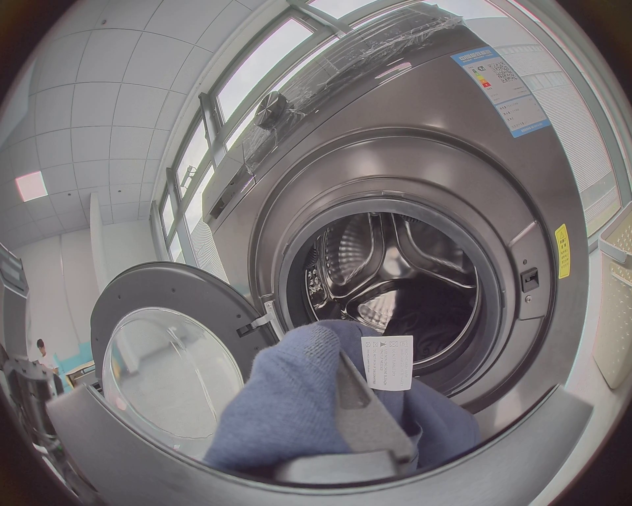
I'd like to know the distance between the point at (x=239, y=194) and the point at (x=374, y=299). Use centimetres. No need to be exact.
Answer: 46
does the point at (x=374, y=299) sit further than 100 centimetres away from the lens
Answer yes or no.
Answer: no
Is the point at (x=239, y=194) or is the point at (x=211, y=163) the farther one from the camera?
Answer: point at (x=211, y=163)
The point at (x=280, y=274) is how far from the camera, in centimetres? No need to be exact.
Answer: 27
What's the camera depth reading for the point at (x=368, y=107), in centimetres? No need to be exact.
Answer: 15
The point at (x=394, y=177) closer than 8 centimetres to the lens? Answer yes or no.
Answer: no
